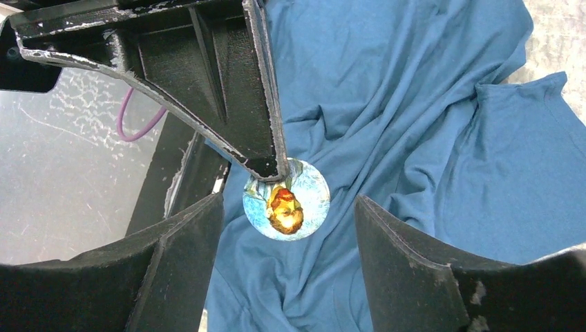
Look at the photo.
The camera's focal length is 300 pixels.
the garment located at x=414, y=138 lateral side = right
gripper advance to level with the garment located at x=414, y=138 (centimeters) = 16
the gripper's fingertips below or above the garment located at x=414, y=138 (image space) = below
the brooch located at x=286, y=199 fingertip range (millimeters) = 2
